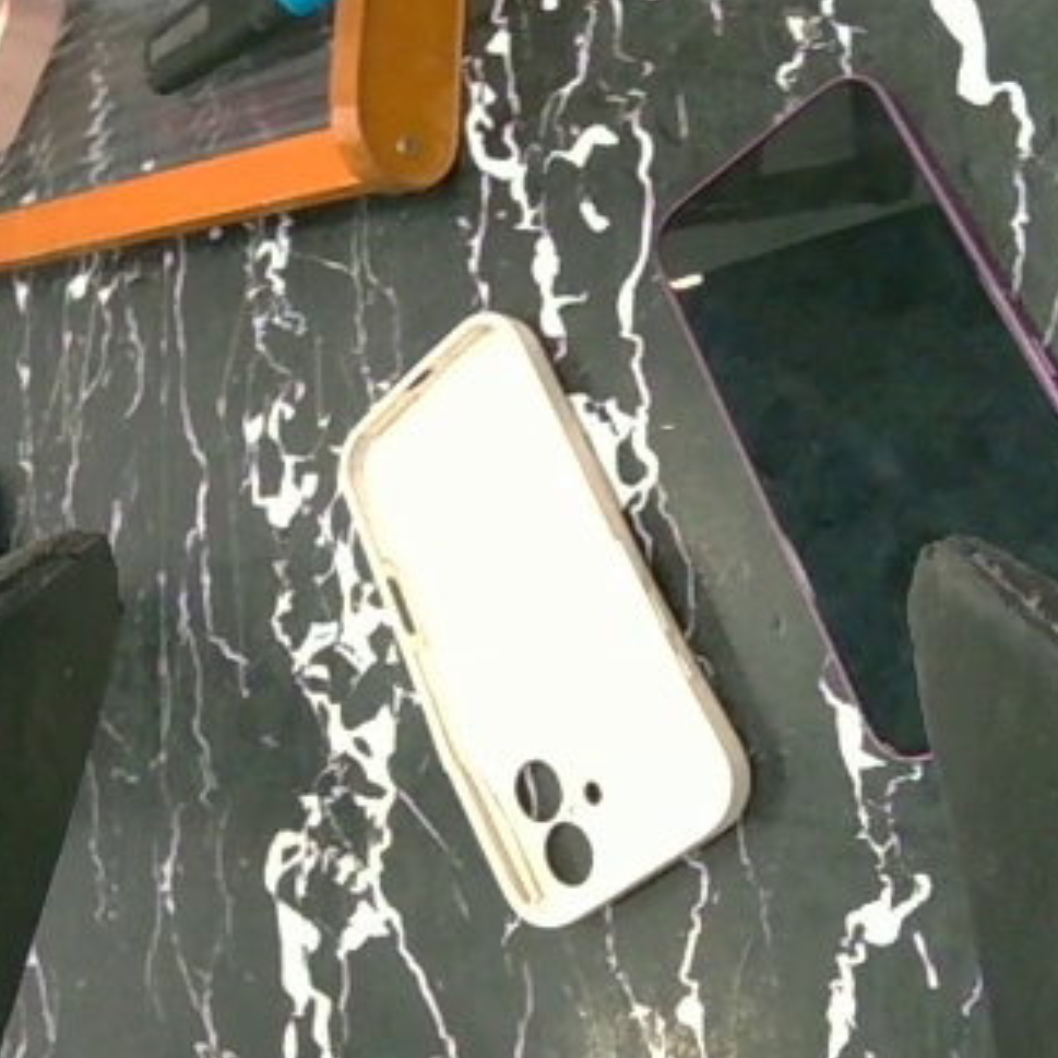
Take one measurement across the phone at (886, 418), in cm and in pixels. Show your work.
Real span ≈ 7.2 cm
Edges: (759, 486), (1040, 338)
Span in the image = √((1040 − 759)² + (486 − 338)²) = 318 px
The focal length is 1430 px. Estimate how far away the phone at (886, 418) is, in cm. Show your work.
Distance from the camera = focal length × real span / span in the image = 1430 × 7.2 / 318 = 32.4 cm
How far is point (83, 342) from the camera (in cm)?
52.9
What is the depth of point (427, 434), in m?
0.40
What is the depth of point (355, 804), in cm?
41.1
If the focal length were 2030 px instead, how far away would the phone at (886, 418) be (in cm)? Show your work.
Distance from the camera = focal length × real span / span in the image = 2030 × 7.2 / 318 = 46.0 cm
